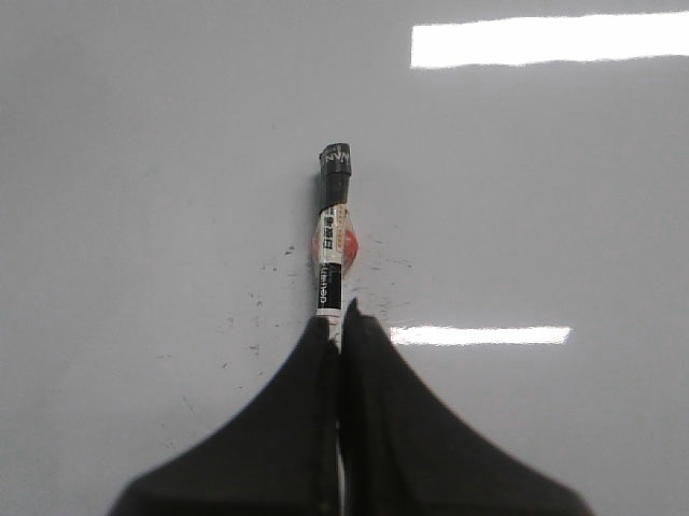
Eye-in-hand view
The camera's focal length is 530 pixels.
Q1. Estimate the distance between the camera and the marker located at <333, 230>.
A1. approximately 31.4 cm

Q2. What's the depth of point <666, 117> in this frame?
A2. approximately 35.7 cm

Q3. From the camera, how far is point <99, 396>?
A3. approximately 31.5 cm

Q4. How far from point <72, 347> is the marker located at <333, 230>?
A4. approximately 17.4 cm

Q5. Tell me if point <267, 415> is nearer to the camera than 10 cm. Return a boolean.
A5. true

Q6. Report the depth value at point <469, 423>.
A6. approximately 31.1 cm

